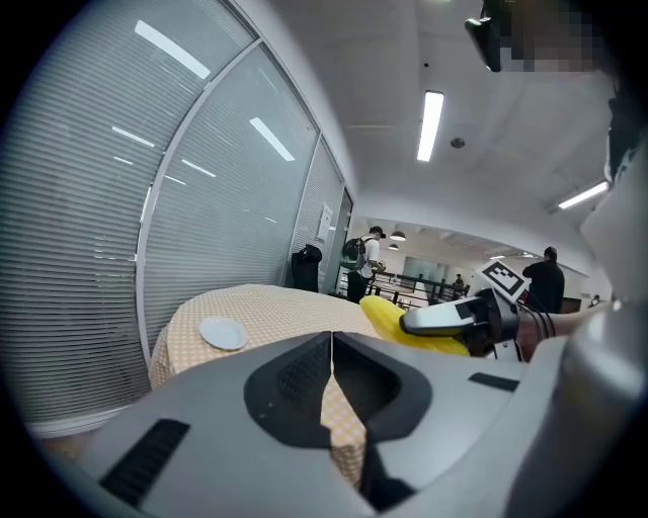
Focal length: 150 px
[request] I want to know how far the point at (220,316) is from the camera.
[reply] The depth is 0.45 meters.
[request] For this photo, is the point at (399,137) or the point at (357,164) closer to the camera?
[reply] The point at (399,137) is in front.
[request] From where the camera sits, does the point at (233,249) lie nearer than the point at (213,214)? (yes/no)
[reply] No
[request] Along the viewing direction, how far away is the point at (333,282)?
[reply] The depth is 3.06 meters.
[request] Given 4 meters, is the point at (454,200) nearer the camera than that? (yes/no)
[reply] Yes
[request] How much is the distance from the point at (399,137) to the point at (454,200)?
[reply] 1.75 meters or so.
